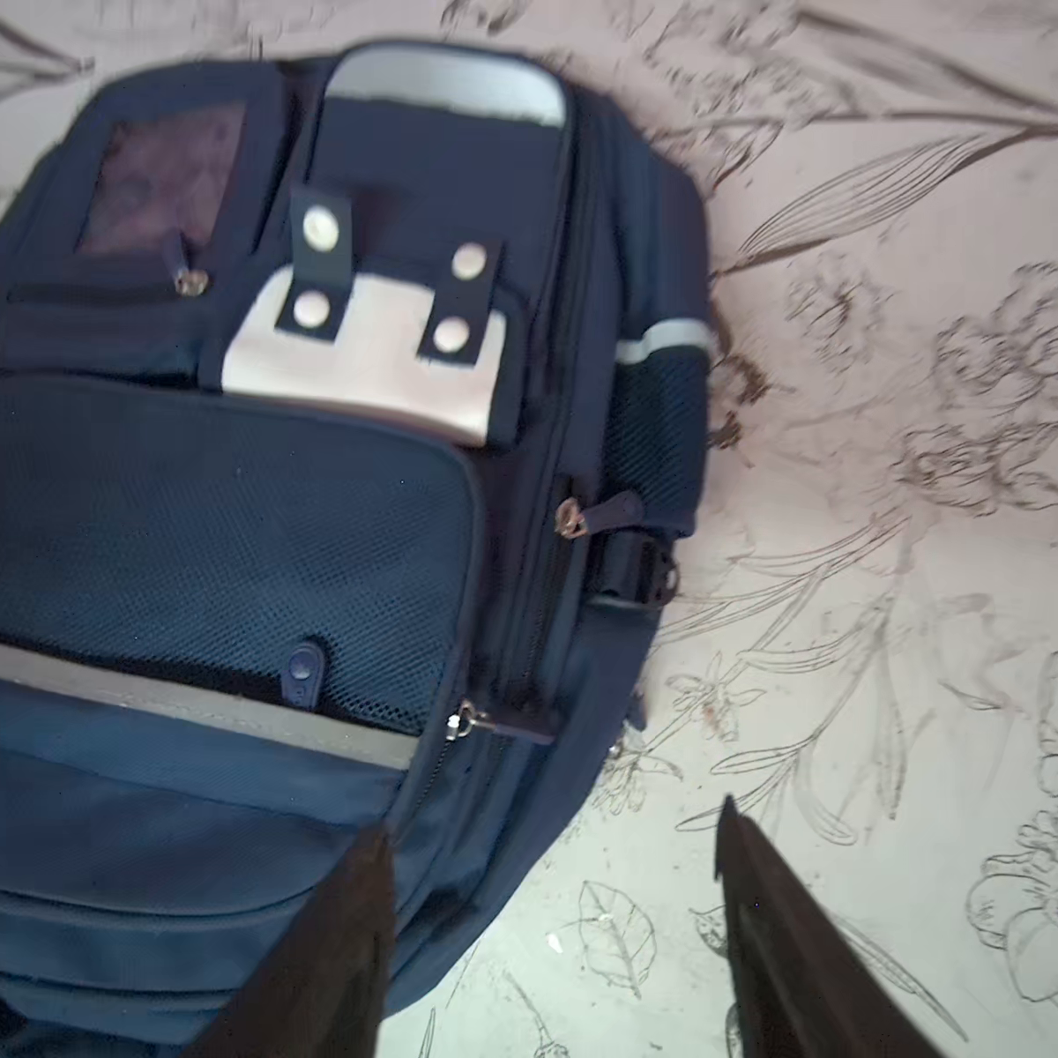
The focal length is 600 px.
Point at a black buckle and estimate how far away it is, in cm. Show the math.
Pixel: (632, 567)
Edges: (590, 566), (678, 573)
Size in pixels = sqrt((678 - 590)^2 + (573 - 566)^2) = 88 px
Real size: about 3.8 cm
Distance from the camera = focal length * real size / size in pixels = 600 * 3.8 / 88 = 25.9 cm
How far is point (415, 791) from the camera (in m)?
0.182
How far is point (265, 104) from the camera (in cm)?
29.7
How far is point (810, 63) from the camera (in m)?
0.351
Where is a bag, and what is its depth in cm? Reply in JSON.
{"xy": [244, 582], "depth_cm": 21.3}
